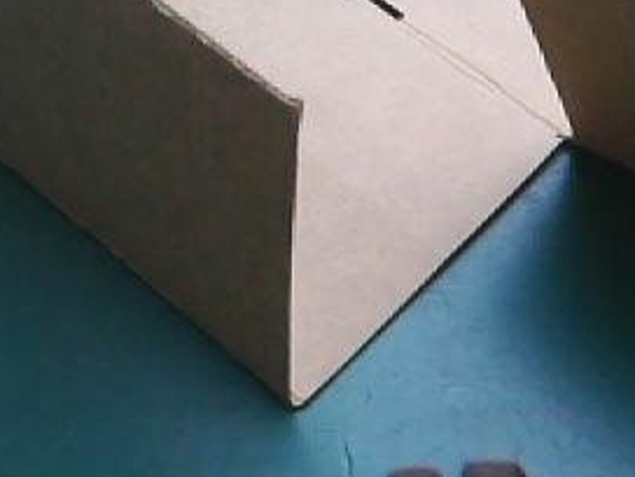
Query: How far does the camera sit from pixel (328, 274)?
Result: Its depth is about 28.8 centimetres.
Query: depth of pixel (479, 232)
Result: Around 29.4 centimetres.
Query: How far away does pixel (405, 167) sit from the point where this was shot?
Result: Its depth is about 30.1 centimetres.
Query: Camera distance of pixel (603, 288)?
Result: Estimated at 28.0 centimetres.
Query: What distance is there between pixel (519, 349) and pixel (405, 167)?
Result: Best guess: 5.9 centimetres.
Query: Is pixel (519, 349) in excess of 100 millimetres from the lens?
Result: Yes
